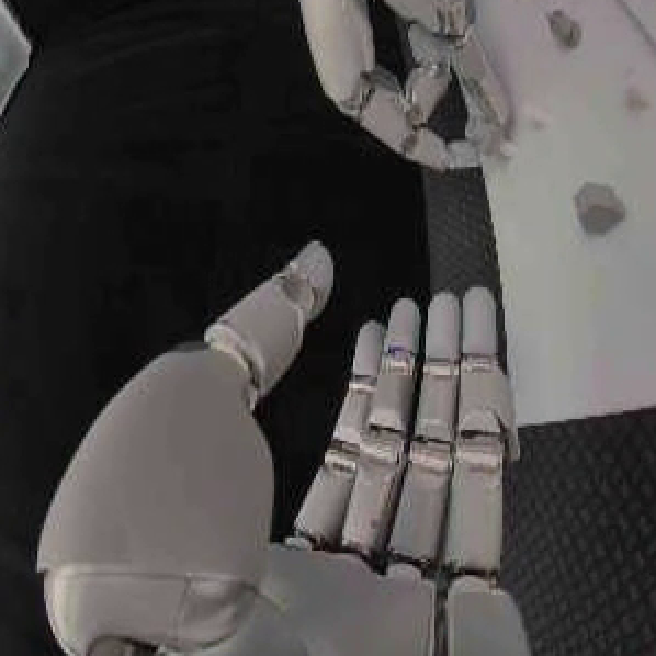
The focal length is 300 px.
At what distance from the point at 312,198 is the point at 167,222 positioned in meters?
0.358

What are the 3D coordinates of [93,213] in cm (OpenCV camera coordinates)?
(-65.7, -29.1, 67.0)

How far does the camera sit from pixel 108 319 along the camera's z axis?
590 mm

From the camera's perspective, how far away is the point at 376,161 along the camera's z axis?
0.708m

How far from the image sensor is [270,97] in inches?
30.78

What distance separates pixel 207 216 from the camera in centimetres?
66.4

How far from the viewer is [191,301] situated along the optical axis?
0.604 meters

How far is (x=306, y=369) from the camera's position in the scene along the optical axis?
578mm

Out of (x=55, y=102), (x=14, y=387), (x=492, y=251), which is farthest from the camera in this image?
(x=55, y=102)

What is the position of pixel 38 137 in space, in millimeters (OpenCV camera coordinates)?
(-1139, -700, 769)

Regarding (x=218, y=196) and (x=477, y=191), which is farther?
(x=218, y=196)

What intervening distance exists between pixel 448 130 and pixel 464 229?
10.9 cm

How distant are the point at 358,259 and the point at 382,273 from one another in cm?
5.5

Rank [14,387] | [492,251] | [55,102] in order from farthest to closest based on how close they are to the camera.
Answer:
[55,102] > [14,387] > [492,251]

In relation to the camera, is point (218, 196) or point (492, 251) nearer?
point (492, 251)

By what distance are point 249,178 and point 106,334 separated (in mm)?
462

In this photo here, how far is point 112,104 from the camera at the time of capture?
0.801 meters

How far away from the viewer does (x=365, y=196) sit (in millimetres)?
679

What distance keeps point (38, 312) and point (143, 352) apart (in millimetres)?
417

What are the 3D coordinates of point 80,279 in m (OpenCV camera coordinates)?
(-0.648, -0.127, 0.615)

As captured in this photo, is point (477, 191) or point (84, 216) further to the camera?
point (84, 216)

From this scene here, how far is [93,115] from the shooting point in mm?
787

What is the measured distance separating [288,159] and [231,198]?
0.164 meters
